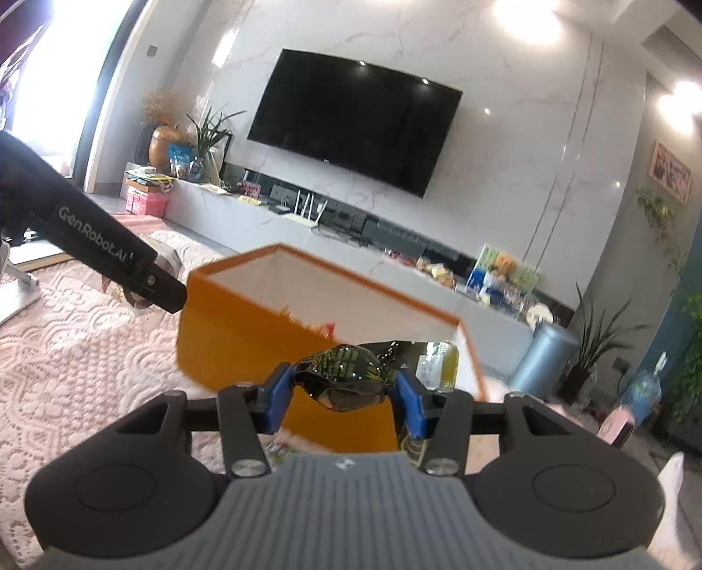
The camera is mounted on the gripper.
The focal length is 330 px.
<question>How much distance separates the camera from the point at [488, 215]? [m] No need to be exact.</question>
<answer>roughly 1.7 m</answer>
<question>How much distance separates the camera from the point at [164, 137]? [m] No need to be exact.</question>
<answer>roughly 1.8 m</answer>
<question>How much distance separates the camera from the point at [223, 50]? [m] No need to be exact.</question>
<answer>roughly 1.8 m</answer>
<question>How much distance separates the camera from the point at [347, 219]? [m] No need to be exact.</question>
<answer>roughly 1.9 m</answer>
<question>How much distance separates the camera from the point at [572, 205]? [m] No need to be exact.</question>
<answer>roughly 1.5 m</answer>
